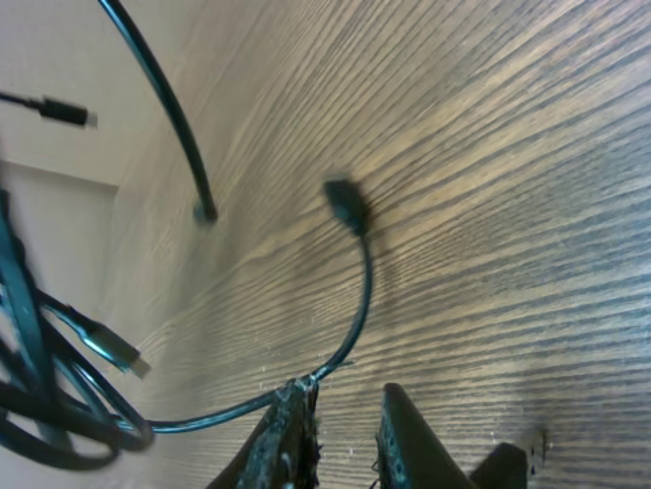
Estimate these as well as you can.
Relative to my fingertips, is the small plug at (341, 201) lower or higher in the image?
Higher.
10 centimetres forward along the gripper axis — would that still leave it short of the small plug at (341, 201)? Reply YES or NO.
YES.
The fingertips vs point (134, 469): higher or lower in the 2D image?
Higher.
